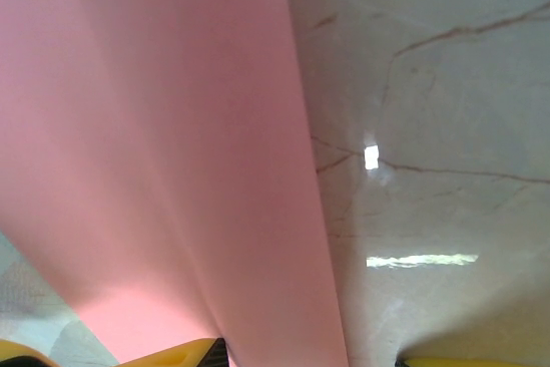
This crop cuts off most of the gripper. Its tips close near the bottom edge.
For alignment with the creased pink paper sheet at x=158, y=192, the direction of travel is left.
